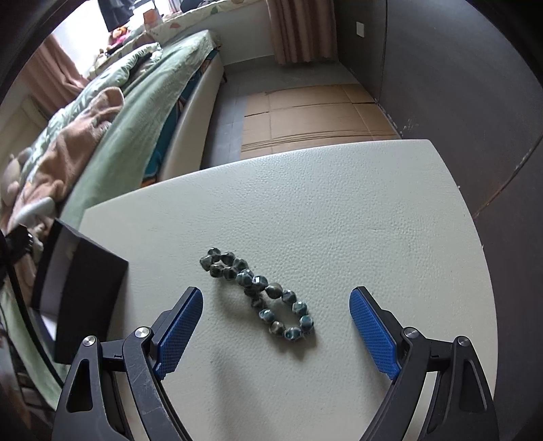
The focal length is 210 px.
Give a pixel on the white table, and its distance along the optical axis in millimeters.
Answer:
(339, 210), 140 millimeters

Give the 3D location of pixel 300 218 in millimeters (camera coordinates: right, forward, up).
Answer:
(18, 144, 10)

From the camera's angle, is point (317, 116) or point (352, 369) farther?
point (317, 116)

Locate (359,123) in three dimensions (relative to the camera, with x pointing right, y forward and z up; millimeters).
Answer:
(370, 772, 483)

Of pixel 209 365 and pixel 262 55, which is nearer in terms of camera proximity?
pixel 209 365

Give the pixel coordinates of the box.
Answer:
(88, 292)

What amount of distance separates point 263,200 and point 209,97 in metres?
0.944

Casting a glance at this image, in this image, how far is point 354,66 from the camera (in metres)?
0.888

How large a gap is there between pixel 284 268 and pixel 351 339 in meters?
0.062

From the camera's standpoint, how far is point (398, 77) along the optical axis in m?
0.544

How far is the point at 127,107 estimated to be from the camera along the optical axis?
1.150 ft

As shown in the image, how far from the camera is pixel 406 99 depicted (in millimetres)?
558

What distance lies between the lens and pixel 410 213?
12.8 cm

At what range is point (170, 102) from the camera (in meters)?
0.478

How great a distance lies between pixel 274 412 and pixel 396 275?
11.7 cm

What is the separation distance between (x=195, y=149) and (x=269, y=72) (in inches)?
37.75

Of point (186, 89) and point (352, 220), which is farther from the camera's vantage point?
point (186, 89)

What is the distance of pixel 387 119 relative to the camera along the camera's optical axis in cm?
75.9

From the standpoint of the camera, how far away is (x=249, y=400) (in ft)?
0.330
